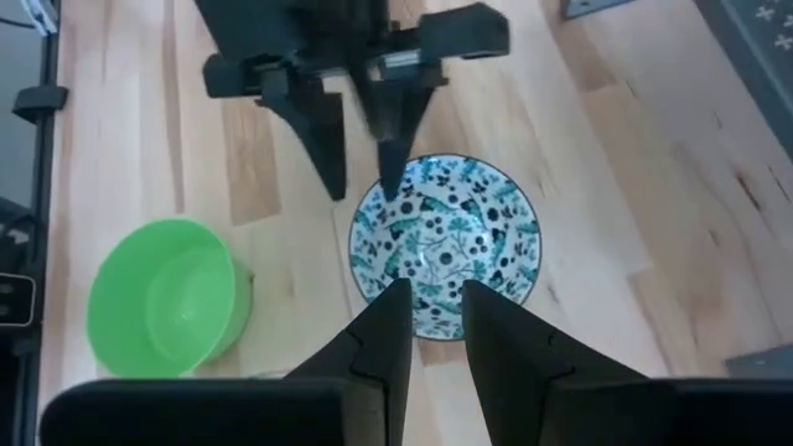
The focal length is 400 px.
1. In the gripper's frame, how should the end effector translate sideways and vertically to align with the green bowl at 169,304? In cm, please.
Move the gripper 19.9 cm left and 11.9 cm down.
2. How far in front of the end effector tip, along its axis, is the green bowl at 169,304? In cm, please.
Around 18.9 cm to go.
